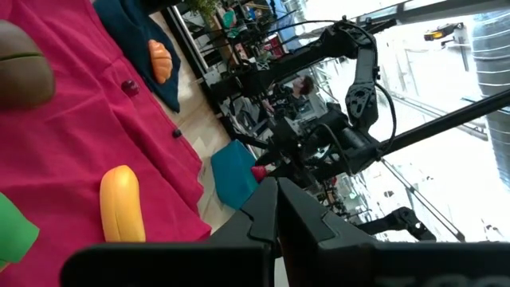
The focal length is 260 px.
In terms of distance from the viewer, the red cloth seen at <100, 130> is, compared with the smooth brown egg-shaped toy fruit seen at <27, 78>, farther.
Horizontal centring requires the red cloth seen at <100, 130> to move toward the right.
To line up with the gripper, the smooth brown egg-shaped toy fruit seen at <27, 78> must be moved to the right in this image.
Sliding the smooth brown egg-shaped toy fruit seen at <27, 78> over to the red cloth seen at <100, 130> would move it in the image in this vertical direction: down.
